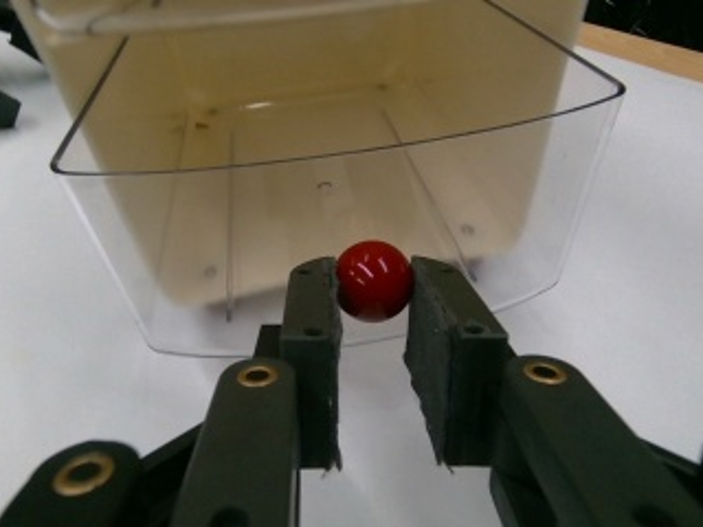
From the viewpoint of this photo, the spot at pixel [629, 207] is 8.2 in away.
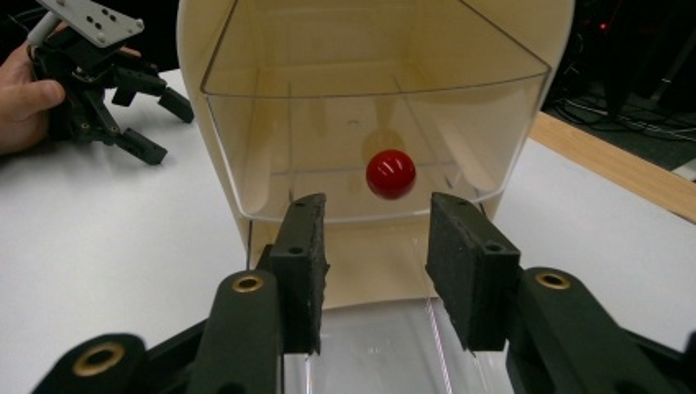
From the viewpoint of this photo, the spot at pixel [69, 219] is 11.6 in away.
